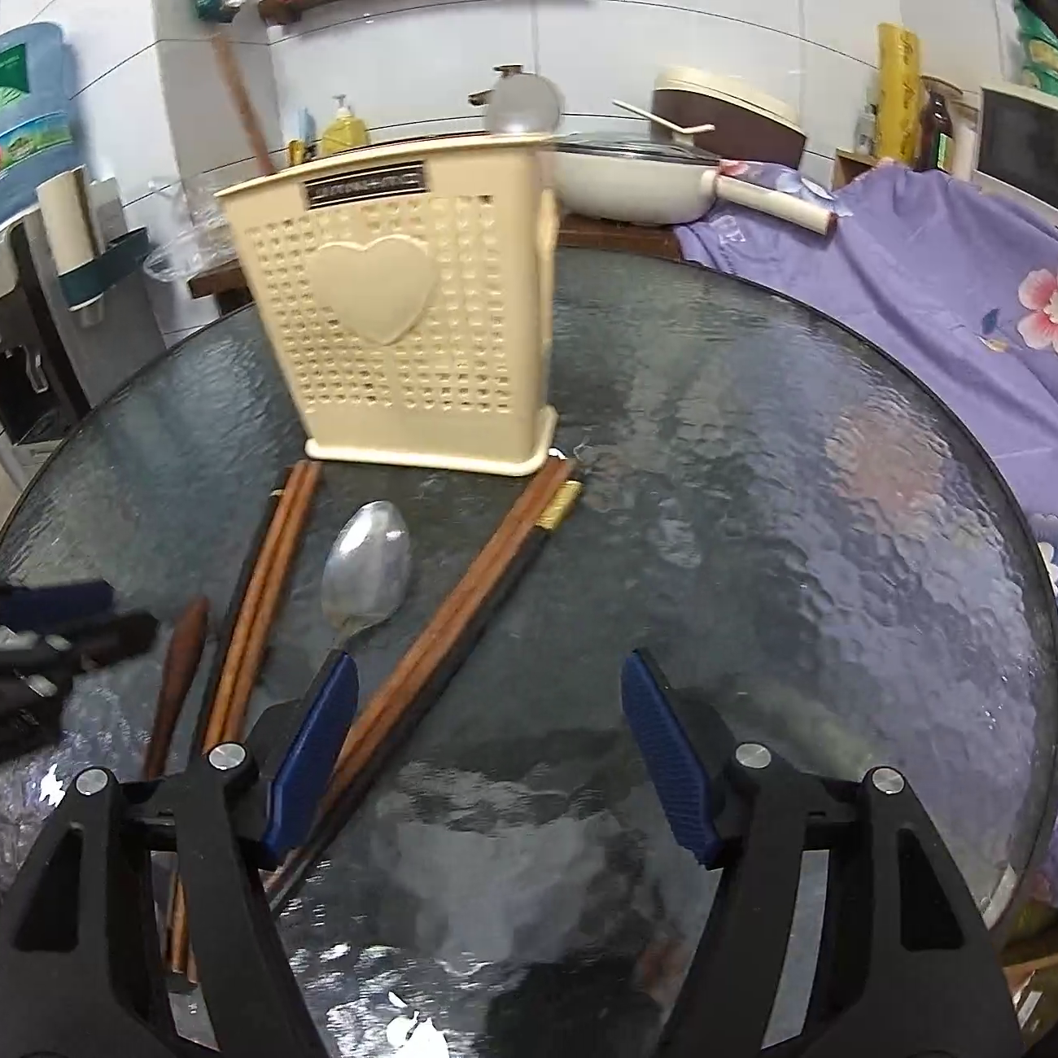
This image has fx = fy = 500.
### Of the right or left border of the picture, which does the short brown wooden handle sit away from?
right

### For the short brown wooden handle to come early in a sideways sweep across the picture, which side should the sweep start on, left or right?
left

